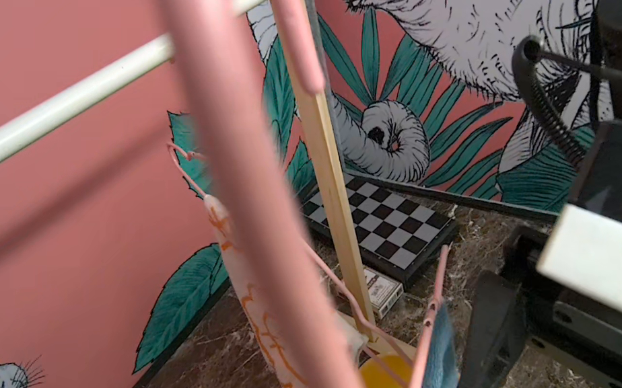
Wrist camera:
Q1. What's the camera depth reading for point [63, 387]? Use cm. Number only.
A1. 62.6

Q2. Can you tell how far point [64, 115] is from the camera? Use cm. Number only.
A2. 27.1

Q3. Judging by depth only, is point [342, 208] nearer to the viewer than point [120, 156]? (Y/N)
A3. Y.

